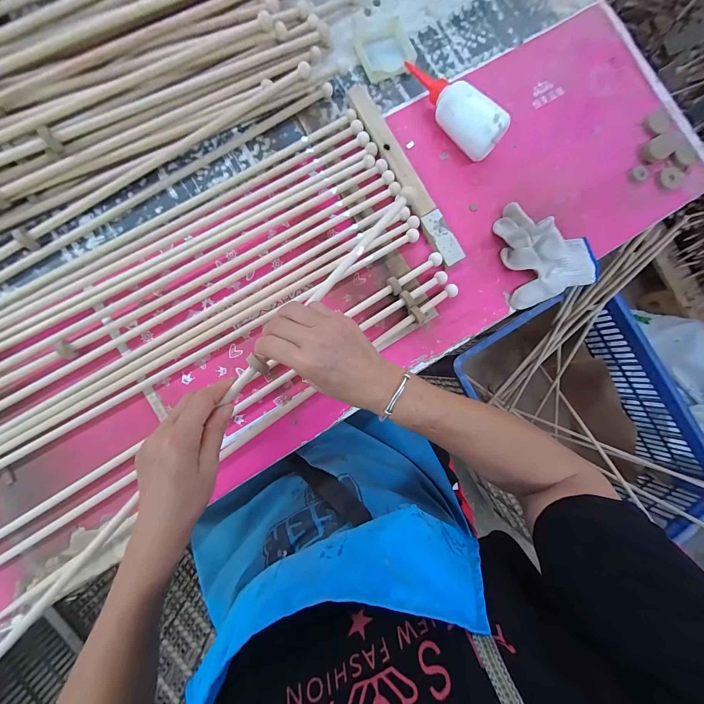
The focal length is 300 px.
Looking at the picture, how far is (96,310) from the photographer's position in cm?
39.7

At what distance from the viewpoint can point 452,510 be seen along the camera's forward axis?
1.322ft

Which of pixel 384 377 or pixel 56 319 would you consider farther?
pixel 56 319

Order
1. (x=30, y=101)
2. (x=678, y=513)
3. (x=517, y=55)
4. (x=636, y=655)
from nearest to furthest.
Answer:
1. (x=636, y=655)
2. (x=30, y=101)
3. (x=517, y=55)
4. (x=678, y=513)

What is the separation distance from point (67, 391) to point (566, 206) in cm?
75.0

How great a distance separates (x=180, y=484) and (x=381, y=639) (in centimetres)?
19.6

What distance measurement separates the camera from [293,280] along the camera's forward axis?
0.422m

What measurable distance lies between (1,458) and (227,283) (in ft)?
1.146

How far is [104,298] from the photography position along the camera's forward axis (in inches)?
15.69

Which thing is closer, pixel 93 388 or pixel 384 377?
pixel 384 377

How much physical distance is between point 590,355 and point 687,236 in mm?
652

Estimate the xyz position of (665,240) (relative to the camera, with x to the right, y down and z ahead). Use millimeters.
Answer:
(648, -230, 618)

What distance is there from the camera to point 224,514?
431 mm

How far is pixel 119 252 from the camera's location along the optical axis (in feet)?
1.322

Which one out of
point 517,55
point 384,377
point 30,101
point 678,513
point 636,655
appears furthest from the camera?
point 678,513

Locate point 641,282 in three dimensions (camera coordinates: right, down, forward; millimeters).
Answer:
(1126, -269, 1162)

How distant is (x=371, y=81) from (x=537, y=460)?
0.561 m

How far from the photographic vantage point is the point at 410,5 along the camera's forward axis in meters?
0.458

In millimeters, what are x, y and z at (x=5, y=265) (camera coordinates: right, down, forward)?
(-450, -112, 388)

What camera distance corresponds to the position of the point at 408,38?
1.491 ft

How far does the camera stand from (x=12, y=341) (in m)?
0.377

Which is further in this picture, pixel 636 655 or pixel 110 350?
pixel 110 350

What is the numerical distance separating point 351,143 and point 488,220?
23.3 cm
